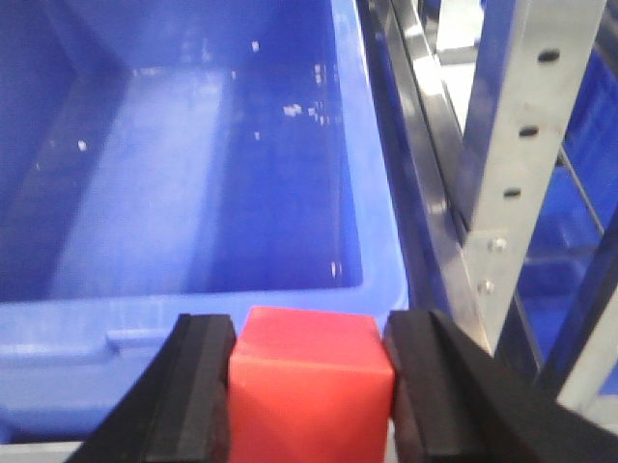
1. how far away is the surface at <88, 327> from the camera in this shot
18.3 centimetres
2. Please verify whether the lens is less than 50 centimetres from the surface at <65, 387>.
yes
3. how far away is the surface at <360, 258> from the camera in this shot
19.9 centimetres
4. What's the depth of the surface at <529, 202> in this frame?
34.2 centimetres
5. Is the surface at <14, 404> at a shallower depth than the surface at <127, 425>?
no
